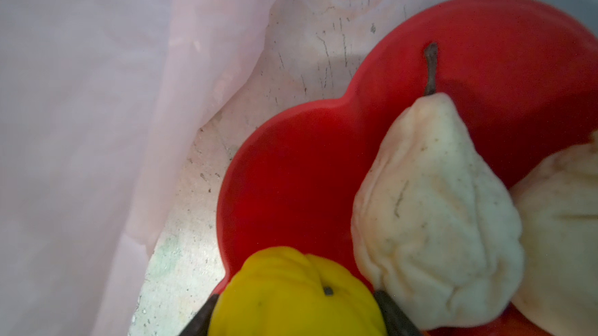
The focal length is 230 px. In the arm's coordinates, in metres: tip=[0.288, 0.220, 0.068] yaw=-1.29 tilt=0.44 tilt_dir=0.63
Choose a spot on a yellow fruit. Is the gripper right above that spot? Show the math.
Yellow fruit: pixel (291, 327)
Going straight down, the gripper lands at: (305, 246)
Offset right in the image ≈ 0.004 m
Offset up in the image ≈ 0.010 m, after correcting for the viewing angle (in raw pixels, the point is below the landing spot)
Image right, in the arm's axes = (cos(yaw), sin(yaw)) = (cos(-1.29), sin(-1.29)) = (0.277, -0.961)
Image up, in the arm's axes = (-sin(yaw), cos(yaw)) = (0.961, 0.277)
Move = offset right × image right + offset up × image up = 0.004 × (0.277, -0.961) + 0.010 × (0.961, 0.277) = (0.011, -0.001) m
Target = tip + move = (0.288, 0.220) + (0.011, -0.001) = (0.299, 0.219) m
Length of the move = √(0.011² + (-0.001)²) = 0.011 m
Lined up (within 0.02 m)? 0.011 < 0.02, so yes
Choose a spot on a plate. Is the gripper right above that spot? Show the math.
Plate: pixel (280, 179)
Going straight down, the gripper lands at: (305, 246)
Offset right in the image ≈ -0.009 m
Offset up in the image ≈ 0.045 m
Image right, in the arm's axes = (cos(yaw), sin(yaw)) = (cos(-1.29), sin(-1.29)) = (0.277, -0.961)
Image up, in the arm's axes = (-sin(yaw), cos(yaw)) = (0.961, 0.277)
Move = offset right × image right + offset up × image up = -0.009 × (0.277, -0.961) + 0.045 × (0.961, 0.277) = (0.041, 0.021) m
Target = tip + move = (0.288, 0.220) + (0.041, 0.021) = (0.329, 0.241) m
Length of the move = √(0.041² + 0.021²) = 0.046 m
Lined up (within 0.02 m)? 0.046 ≥ 0.02, so no
